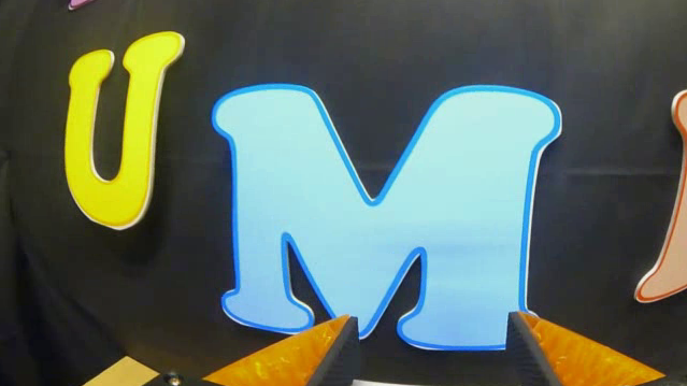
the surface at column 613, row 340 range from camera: 29.4cm
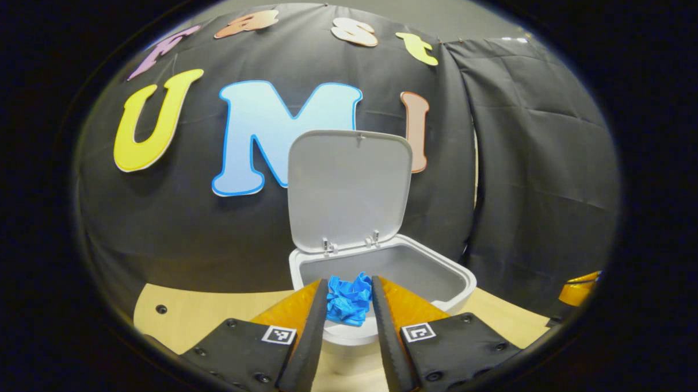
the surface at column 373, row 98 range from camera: 51.0cm
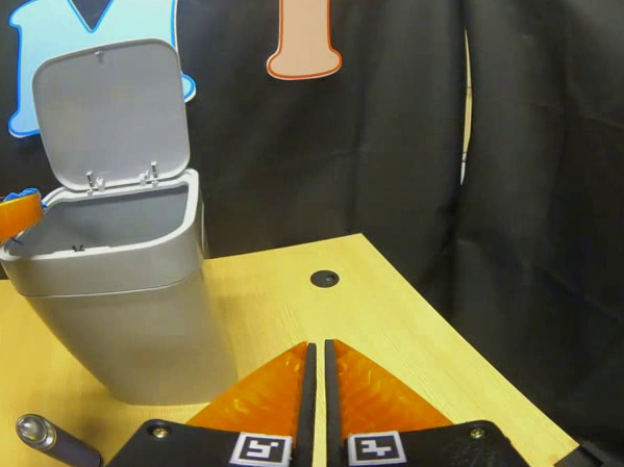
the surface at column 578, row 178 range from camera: 39.5cm
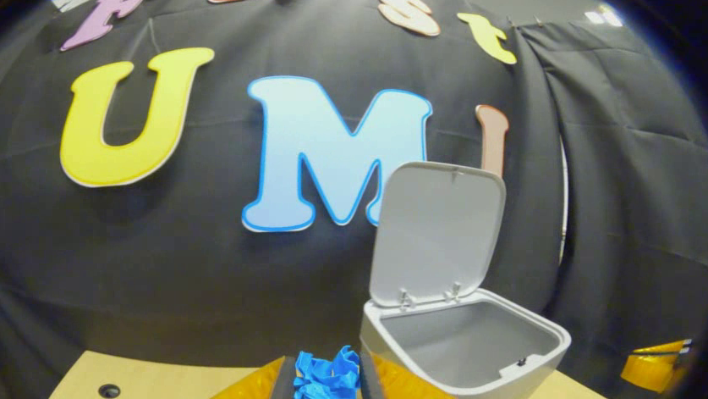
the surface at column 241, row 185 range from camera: 46.2cm
